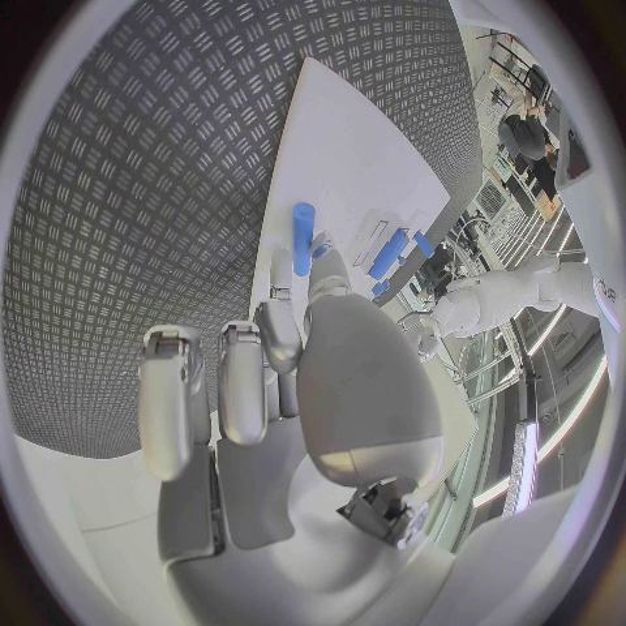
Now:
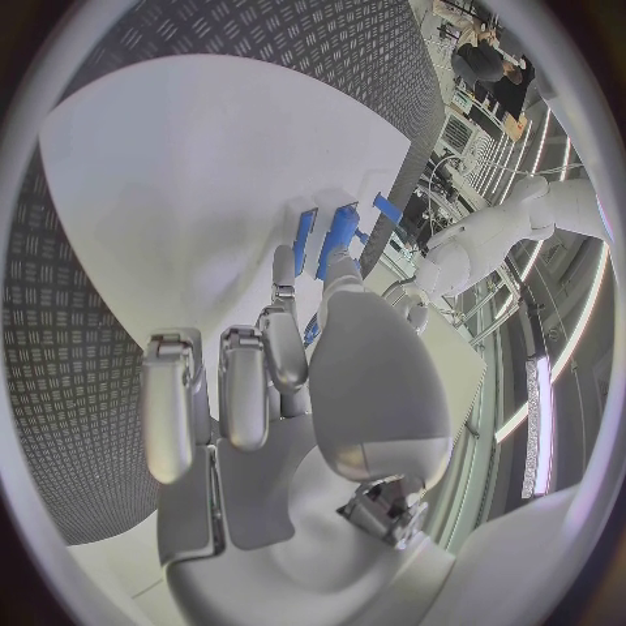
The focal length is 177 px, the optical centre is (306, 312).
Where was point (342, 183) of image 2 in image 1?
[401, 212]
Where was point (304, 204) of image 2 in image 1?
[381, 215]
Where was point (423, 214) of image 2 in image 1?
[445, 266]
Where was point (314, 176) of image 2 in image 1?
[389, 200]
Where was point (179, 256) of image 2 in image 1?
[315, 206]
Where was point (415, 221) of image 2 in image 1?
[436, 270]
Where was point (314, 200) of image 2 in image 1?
[385, 216]
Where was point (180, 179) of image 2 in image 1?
[340, 163]
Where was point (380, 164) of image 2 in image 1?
[425, 208]
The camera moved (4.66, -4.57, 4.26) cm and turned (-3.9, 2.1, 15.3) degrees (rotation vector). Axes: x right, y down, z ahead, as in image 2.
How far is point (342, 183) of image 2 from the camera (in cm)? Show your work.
In image 1: (401, 212)
Lens distortion: too large to triangulate
Depth ≈ 14.4 cm
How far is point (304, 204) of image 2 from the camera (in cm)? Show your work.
In image 1: (381, 215)
Lens distortion: too large to triangulate
Depth ≈ 11.5 cm
